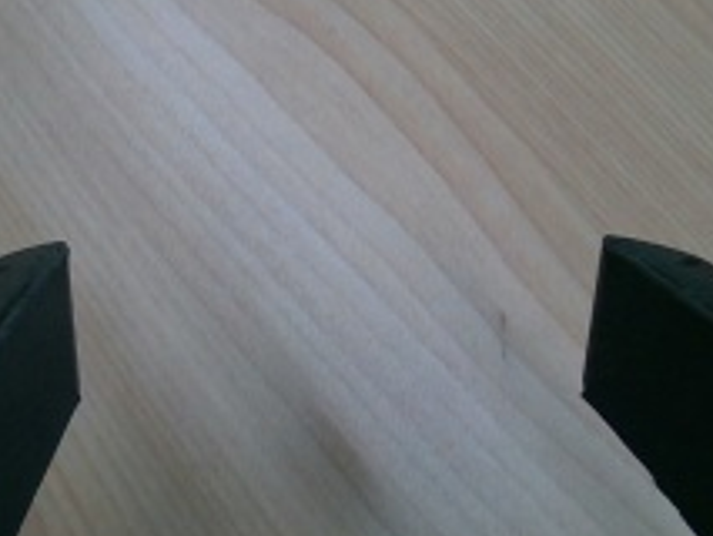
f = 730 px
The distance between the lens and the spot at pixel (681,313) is 8.2 cm.
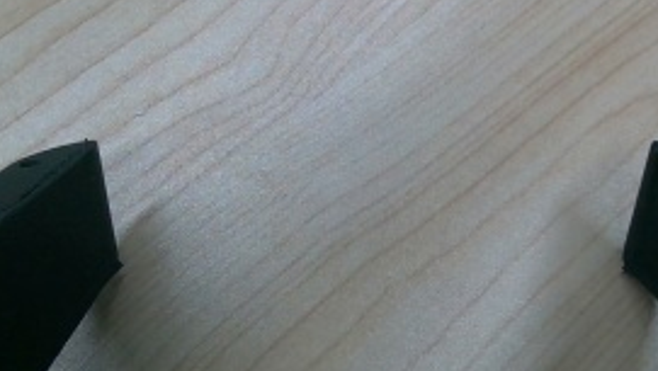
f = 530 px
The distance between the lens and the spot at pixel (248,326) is 9.6 cm.
